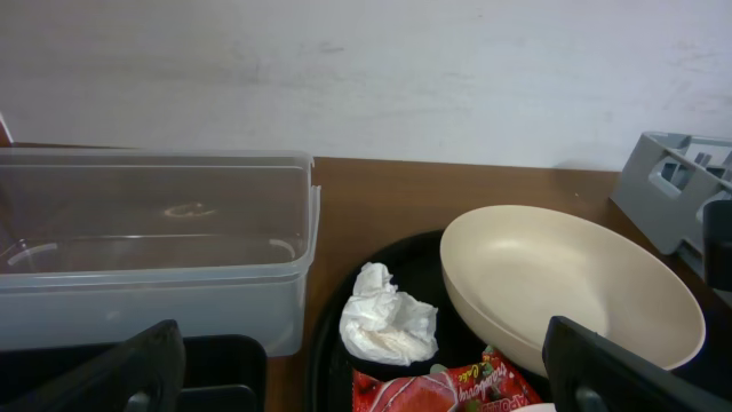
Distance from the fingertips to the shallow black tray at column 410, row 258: 30.2 centimeters.
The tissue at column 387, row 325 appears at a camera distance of 29.2 centimeters.
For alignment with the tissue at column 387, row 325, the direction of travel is right.
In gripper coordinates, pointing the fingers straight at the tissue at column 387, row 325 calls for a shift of 1.4 centimeters right and 14.0 centimeters down.
